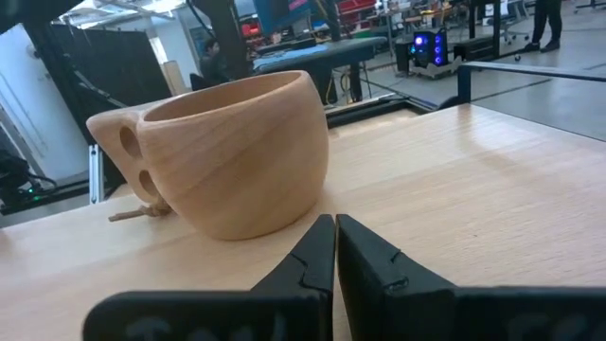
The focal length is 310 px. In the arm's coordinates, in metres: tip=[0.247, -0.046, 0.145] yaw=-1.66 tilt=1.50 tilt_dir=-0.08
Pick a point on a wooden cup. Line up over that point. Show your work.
Wooden cup: at (220, 150)
Going straight down, the gripper lands at: (340, 268)
Error right in the picture ≈ -0.039 m
Error up in the picture ≈ 0.021 m
Picture right, in the arm's axes = (cos(yaw), sin(yaw)) = (cos(-1.66), sin(-1.66)) = (-0.089, -0.996)
Picture up, in the arm's axes = (-sin(yaw), cos(yaw)) = (0.996, -0.089)
Move = error right * picture right + error up * picture up = -0.039 * (-0.089, -0.996) + 0.021 * (0.996, -0.089) = (0.024, 0.037) m
Target = tip + move = (0.247, -0.046) + (0.024, 0.037) = (0.271, -0.009) m
Length of the move = sqrt(0.024^2 + 0.037^2) = 0.044 m
Already lined up (within 0.02 m)? 0.044 >= 0.02, so no
